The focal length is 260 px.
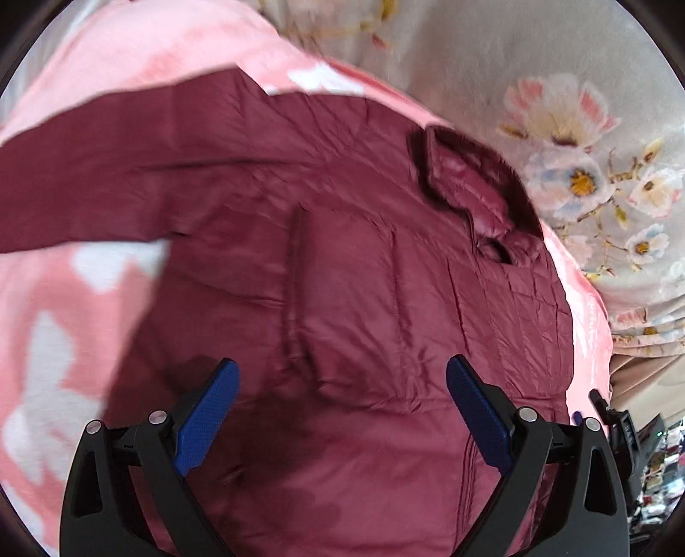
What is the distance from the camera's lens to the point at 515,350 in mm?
246

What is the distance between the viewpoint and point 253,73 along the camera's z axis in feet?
0.704

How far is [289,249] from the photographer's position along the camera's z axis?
17.1 cm

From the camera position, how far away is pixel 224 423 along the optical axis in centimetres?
11.4

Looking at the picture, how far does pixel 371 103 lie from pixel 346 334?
0.886 feet

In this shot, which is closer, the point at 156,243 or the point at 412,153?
the point at 156,243

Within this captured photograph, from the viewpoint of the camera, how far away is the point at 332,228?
0.194m

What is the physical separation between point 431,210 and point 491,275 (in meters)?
0.107

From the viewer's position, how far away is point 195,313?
129 millimetres

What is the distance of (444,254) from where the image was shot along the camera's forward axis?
24.7cm

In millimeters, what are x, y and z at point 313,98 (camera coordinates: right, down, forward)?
(-33, -209, 238)

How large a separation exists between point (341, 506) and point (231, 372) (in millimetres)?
97

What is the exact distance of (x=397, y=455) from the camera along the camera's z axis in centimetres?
14.0

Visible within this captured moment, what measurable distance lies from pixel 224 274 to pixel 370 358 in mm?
104

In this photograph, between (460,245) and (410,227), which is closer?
(410,227)

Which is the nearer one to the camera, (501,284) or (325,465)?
(325,465)

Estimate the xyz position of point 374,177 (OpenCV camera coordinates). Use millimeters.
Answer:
(29, -105, 237)

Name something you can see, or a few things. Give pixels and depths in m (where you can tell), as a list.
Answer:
- maroon quilted jacket (342, 278): 0.182 m
- pink blanket (56, 308)
- grey floral sheet (578, 129)
